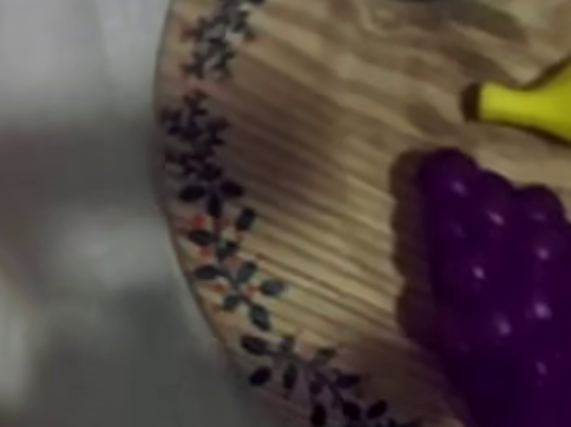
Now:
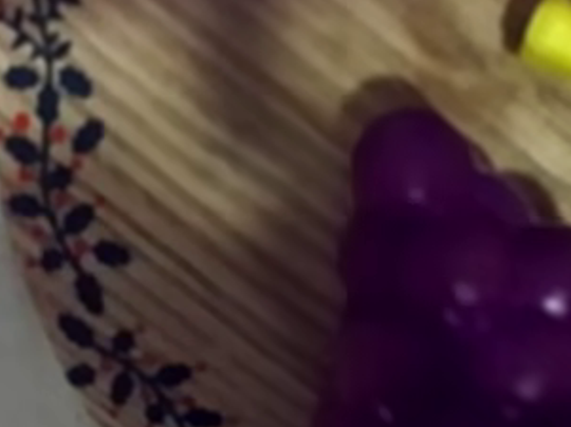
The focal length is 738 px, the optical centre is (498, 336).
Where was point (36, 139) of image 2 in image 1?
[210, 229]
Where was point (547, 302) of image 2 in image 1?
[536, 215]
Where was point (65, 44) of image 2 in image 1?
[219, 169]
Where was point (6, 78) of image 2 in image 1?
[181, 196]
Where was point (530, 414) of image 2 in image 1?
[548, 265]
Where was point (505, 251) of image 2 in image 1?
[509, 197]
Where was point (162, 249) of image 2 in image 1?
[304, 277]
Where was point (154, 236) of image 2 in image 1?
[298, 270]
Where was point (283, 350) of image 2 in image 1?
[389, 320]
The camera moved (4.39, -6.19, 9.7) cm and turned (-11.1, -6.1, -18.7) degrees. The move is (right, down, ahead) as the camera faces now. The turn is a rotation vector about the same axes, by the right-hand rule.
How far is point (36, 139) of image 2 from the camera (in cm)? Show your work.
In image 1: (210, 229)
Lens distortion: too large to triangulate
Depth by eye: about 12.0 cm
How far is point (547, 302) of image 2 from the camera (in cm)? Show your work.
In image 1: (536, 215)
Lens distortion: small
With the camera's turn undone = (536, 215) rotated by (11.1, 6.1, 18.7) degrees = (682, 95)
Shift in y = 95 - 302 = -207 px
Pixels from centre = 95 - 336 = -241 px
Depth = (focal length * move down - pixels from centre * move ahead) / shift = (738 * (-6.19) - (-241) * 9.7) / (-207) = (-4568.22 - (-2337.7)) / (-207) = -2230.52 / (-207) = 10.8 cm
